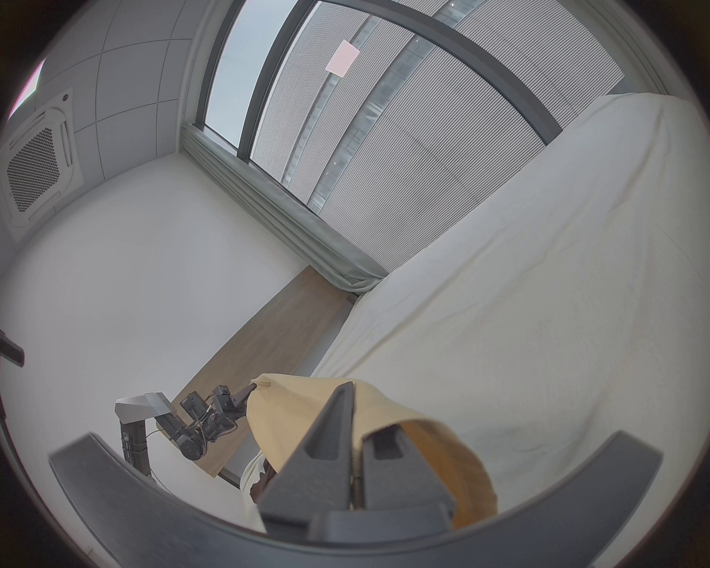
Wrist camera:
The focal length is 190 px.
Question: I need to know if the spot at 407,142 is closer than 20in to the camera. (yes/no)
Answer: no

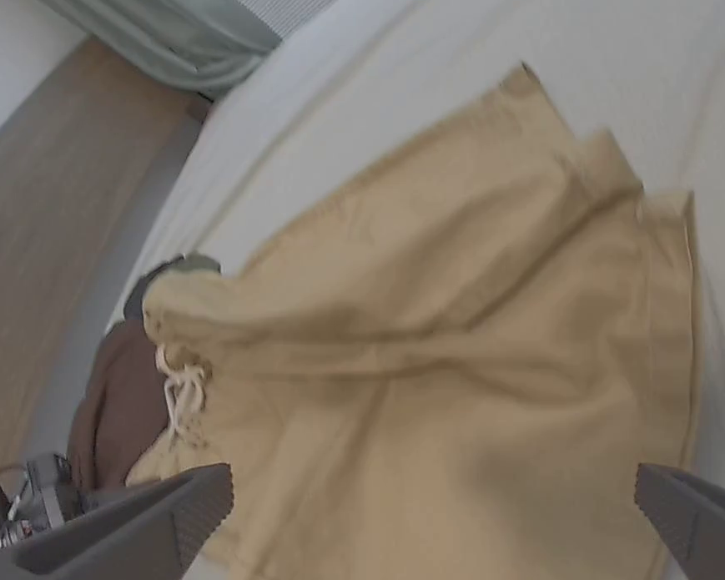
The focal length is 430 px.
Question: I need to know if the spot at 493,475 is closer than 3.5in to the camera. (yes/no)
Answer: no

